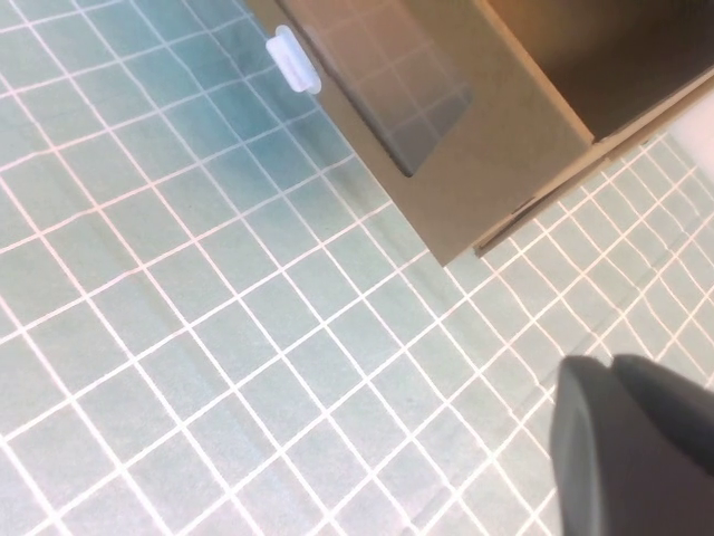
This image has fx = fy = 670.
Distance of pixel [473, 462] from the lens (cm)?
46.2
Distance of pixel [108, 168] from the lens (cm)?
44.5
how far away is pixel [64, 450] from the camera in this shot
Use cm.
36.2
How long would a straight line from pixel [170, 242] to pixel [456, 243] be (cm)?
20.0
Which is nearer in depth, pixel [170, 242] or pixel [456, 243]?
pixel [456, 243]
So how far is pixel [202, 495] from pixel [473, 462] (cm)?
18.6
